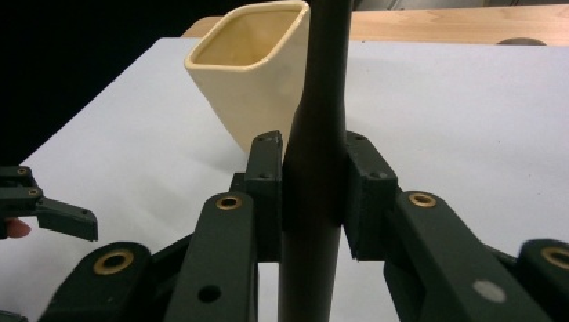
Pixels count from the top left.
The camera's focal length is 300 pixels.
Question: Which lies at the greater depth: pixel column 144, row 60 or the cup at column 246, row 80?
Answer: Pixel column 144, row 60

Question: Camera-to-pixel column 181, row 201 range?
Answer: 292mm

Question: Pixel column 113, row 198 and pixel column 227, row 71: which one is nearer to the camera?
Answer: Pixel column 227, row 71

Question: Please report the distance between the lens and pixel column 187, row 167.
Answer: 319mm

Question: In the actual world, pixel column 187, row 167 is how far from the cup at column 246, row 80?
Answer: 157mm

Question: What's the spatial distance between pixel column 227, row 71 and pixel column 225, row 32?
Answer: 74mm

